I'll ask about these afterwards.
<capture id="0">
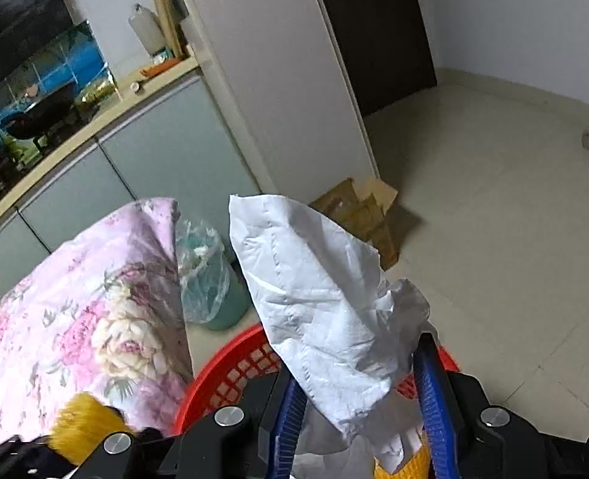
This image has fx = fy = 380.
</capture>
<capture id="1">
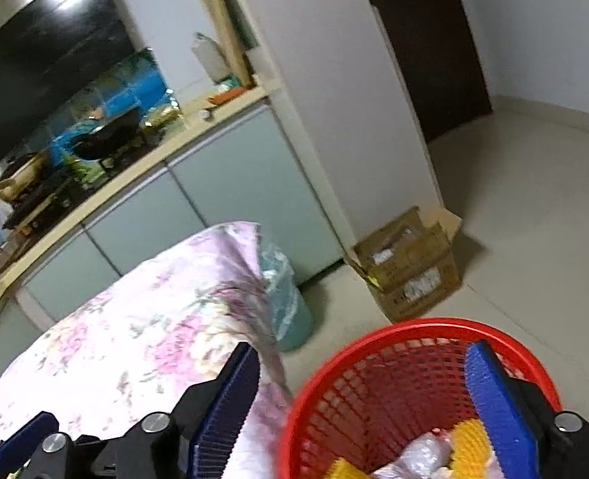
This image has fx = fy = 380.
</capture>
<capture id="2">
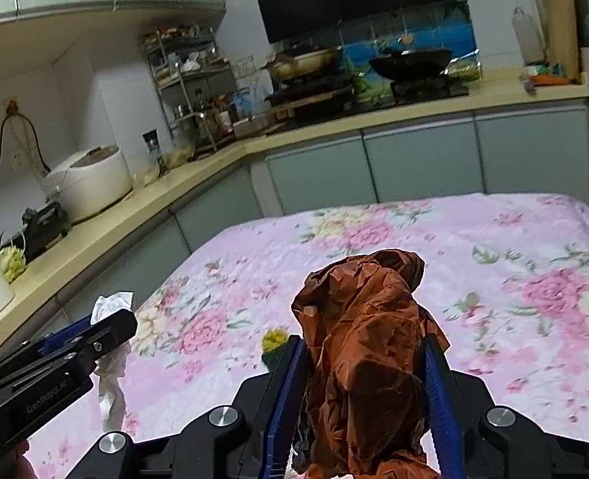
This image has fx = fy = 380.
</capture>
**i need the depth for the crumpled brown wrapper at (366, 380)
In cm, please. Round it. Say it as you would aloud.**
nine centimetres

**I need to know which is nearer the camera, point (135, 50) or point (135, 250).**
point (135, 250)

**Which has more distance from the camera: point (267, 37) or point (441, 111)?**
point (267, 37)

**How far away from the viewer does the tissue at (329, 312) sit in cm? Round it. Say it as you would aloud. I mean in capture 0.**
eight centimetres

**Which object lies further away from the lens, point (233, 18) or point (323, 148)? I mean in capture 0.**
point (323, 148)

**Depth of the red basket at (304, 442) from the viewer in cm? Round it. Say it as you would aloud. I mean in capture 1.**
twenty-seven centimetres

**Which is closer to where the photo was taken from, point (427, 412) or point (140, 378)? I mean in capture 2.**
point (427, 412)

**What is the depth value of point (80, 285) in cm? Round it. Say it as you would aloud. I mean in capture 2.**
seventy-two centimetres

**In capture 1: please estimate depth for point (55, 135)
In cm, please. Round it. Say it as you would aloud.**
one hundred forty-six centimetres

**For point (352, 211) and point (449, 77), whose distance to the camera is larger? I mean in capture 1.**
point (449, 77)

